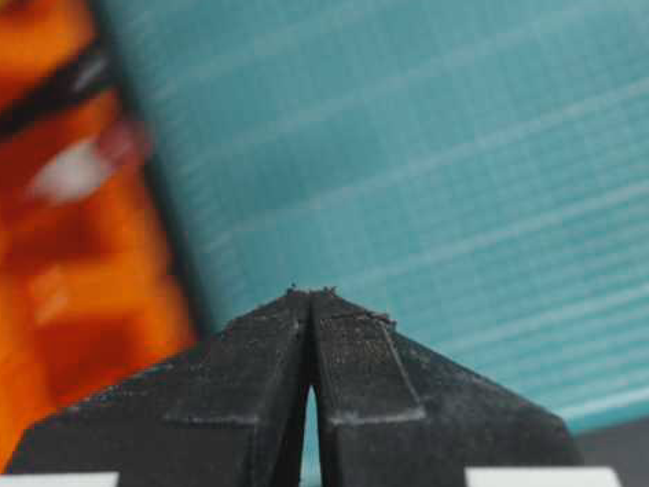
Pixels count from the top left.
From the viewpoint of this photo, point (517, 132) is 18 inches away.
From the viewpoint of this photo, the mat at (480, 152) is 18 inches away.
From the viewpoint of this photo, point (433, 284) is 18 inches away.
